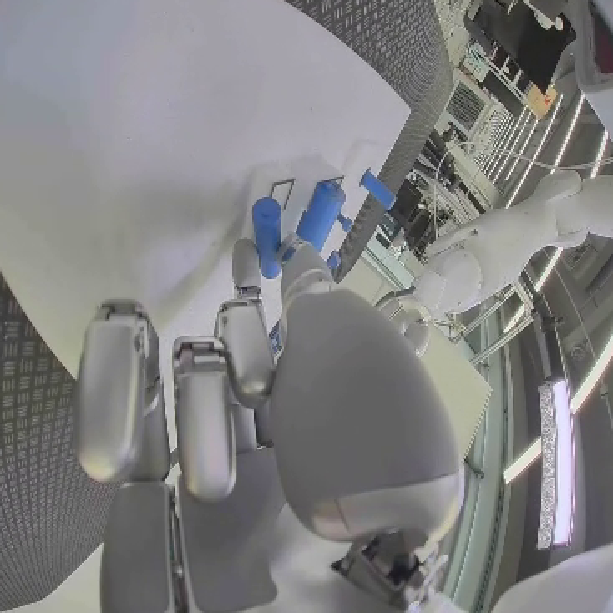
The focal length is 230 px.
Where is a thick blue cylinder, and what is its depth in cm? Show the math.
Location: (316, 224)
Opposite edges: (308, 207), (336, 221)
Size in pixels = √((336 − 308)² + (221 − 207)²) = 31 px
Real size ≈ 2.2 cm
Depth = focal length × real size / size in pixels = 230 × 2.2 / 31 = 16.3 cm
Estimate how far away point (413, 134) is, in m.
0.326
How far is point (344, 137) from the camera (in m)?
0.157
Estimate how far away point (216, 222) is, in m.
0.111
